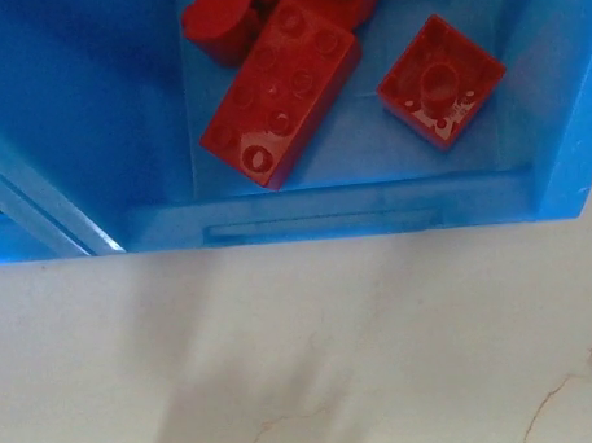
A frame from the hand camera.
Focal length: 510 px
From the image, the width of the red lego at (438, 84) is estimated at 3.2 centimetres.
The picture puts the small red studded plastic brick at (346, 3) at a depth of 17.8 centimetres.
